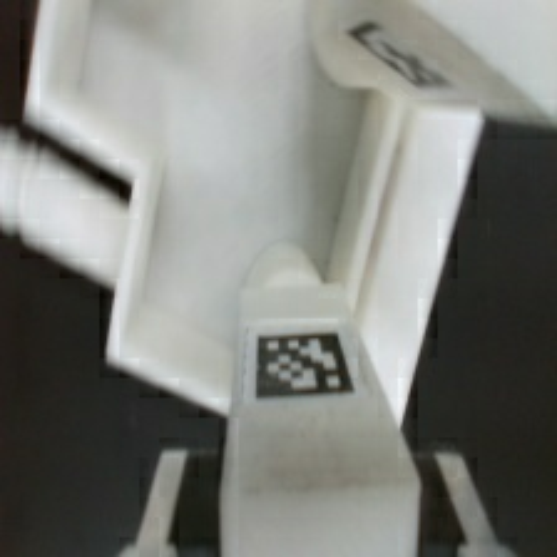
the surface at [483, 53] distance to camera: 6 cm
the surface at [187, 115] distance to camera: 14 cm
the surface at [486, 145] distance to camera: 15 cm
the surface at [396, 299] distance to camera: 13 cm
the surface at [13, 140] distance to camera: 13 cm
